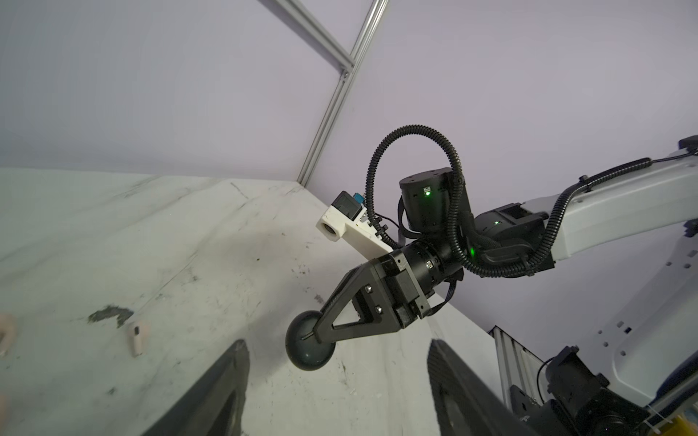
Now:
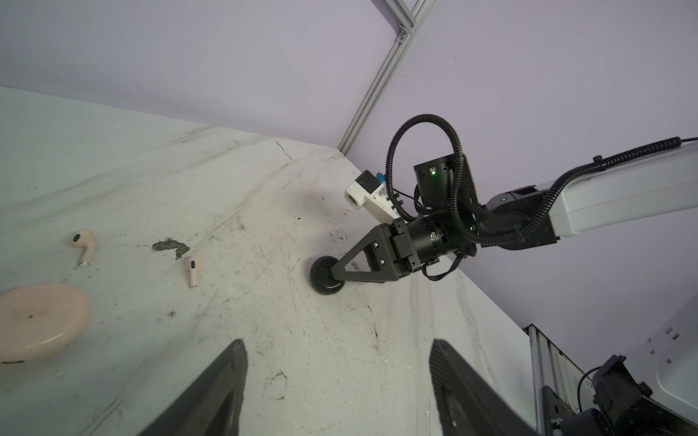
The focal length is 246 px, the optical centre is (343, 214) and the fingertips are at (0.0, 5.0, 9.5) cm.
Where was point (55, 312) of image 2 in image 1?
out of view
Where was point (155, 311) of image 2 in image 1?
[91, 392]
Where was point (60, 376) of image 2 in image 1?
out of view
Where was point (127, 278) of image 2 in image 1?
[57, 360]
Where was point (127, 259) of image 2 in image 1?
[56, 338]
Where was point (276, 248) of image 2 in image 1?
[234, 295]
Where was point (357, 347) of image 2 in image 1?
[324, 385]
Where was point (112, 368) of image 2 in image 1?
out of view
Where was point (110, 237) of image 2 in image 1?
[36, 316]
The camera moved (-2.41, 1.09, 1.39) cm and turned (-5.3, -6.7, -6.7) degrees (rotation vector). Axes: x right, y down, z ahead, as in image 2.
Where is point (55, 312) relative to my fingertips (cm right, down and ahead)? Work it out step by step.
Match in image 1: out of view, so can't triangulate
Estimated depth ≈ 17.3 cm
Right of the camera ≈ -20.4 cm
Down from the camera ≈ 6.5 cm
Offset = (right, down, depth) − fingertips = (-20.4, 6.5, 17.3) − (0.0, 5.0, 9.5) = (-20.4, 1.5, 7.8) cm
If I closed now, would that point be between the fingertips? no
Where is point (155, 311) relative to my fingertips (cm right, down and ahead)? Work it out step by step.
Match in image 1: (91, 392)
Lens distortion: small
Without the rotation = (91, 392) rotated by (5.3, 6.7, 6.7) degrees = (140, 320)
Shift in x = 140 − 155 = -15 px
Pixels from centre = 140 − 343 = -203 px
Depth = (focal length × move right − pixels from centre × move ahead) / shift = (246 × (-2.41) − (-203) × 1.39) / (-15) = (-592.86 − (-282.17)) / (-15) = -310.69 / (-15) = 20.7 cm
Right of the camera ≈ -15.9 cm
Down from the camera ≈ 7.7 cm
Offset = (right, down, depth) − fingertips = (-15.9, 7.7, 20.7) − (0.0, 5.0, 9.5) = (-15.9, 2.7, 11.2) cm
If I closed now, would that point be between the fingertips? no
